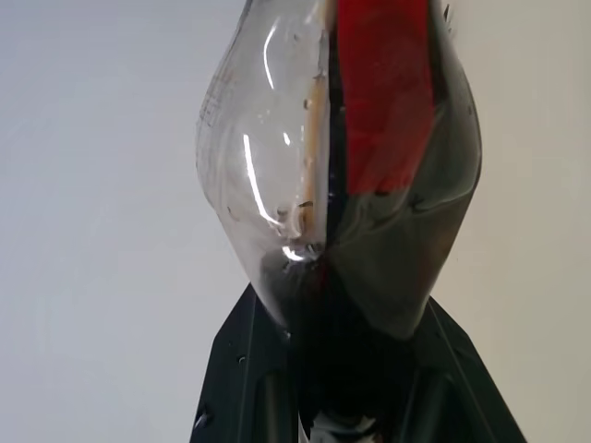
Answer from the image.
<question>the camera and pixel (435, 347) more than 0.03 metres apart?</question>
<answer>yep</answer>
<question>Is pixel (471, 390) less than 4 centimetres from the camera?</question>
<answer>nope</answer>
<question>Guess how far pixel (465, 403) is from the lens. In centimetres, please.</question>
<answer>5.9 centimetres</answer>
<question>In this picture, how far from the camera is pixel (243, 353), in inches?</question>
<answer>2.5 inches</answer>
